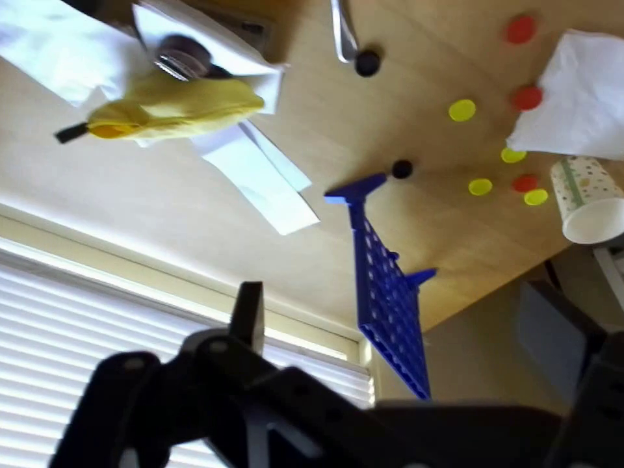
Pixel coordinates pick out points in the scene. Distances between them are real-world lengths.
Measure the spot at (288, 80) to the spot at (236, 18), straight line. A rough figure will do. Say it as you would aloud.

ninety-seven millimetres

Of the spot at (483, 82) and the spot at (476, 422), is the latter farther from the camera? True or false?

false

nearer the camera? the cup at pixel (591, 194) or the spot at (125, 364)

the spot at (125, 364)

